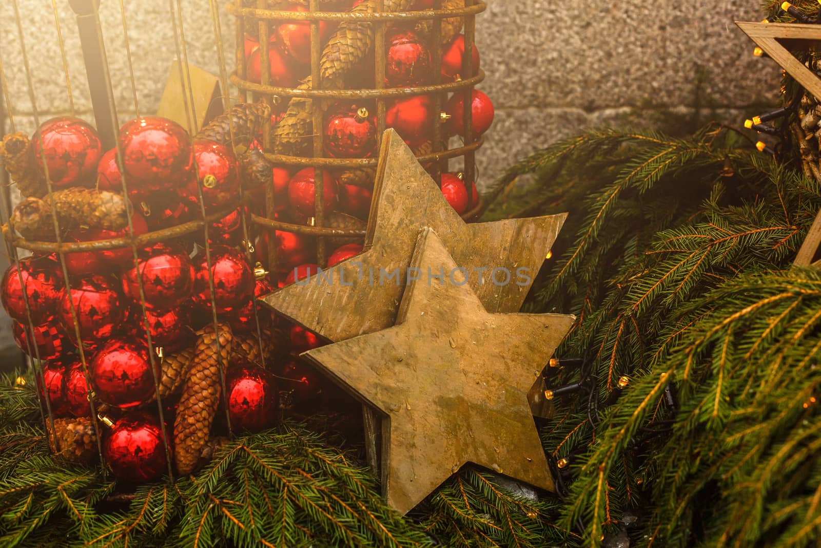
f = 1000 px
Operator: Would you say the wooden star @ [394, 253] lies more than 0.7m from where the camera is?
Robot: yes
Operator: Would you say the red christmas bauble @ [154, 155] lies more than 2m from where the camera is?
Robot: no
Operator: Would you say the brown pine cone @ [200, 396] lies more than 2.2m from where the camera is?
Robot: no
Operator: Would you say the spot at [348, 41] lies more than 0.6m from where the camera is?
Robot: yes
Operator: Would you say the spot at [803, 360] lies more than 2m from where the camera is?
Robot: no
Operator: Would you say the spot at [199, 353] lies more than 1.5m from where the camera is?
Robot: no
